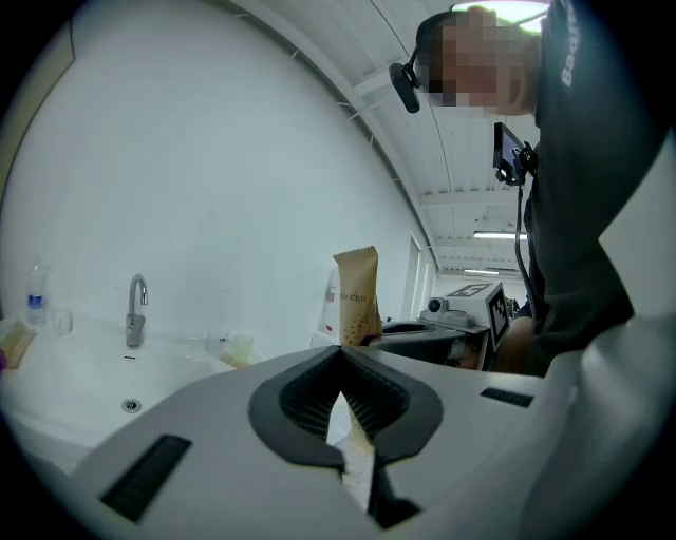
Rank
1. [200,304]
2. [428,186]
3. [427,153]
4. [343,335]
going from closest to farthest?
[343,335], [200,304], [427,153], [428,186]

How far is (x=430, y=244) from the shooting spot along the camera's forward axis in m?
3.49

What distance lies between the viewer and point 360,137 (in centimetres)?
129.1

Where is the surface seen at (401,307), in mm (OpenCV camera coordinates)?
(991, 560, 2331)

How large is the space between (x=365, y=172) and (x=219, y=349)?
169.6cm

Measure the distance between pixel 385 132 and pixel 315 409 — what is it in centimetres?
209.2

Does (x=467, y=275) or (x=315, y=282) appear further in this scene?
(x=467, y=275)

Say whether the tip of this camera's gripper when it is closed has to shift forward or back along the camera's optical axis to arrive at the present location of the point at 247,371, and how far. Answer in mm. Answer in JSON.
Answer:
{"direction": "back", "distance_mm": 51}

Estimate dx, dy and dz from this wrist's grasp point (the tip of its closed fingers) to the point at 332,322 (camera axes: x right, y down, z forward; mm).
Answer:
(-43, 279, 897)

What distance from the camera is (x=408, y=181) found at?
6.174ft

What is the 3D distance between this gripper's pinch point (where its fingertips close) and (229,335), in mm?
695

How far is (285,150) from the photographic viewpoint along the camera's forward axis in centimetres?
73.3

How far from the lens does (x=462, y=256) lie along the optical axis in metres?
3.76

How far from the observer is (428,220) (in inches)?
111.34

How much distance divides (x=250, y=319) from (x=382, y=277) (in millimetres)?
1367

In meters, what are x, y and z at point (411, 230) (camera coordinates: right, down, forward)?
(1.219, -0.677, 2.459)

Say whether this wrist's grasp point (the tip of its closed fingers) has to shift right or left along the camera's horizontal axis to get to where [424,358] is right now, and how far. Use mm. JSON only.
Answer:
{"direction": "right", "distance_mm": 72}

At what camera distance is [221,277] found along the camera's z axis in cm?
58.5

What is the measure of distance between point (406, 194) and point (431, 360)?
8.651 ft

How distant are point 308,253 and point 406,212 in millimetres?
1953

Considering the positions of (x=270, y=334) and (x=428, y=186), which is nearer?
(x=270, y=334)

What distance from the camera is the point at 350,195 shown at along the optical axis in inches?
47.13

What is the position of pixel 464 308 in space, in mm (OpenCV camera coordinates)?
(157, 46, 165)

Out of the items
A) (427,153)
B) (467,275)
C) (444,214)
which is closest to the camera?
(427,153)

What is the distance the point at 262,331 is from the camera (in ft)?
2.40

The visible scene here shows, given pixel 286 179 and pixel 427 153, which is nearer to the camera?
pixel 286 179

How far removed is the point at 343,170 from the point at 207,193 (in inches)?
38.35
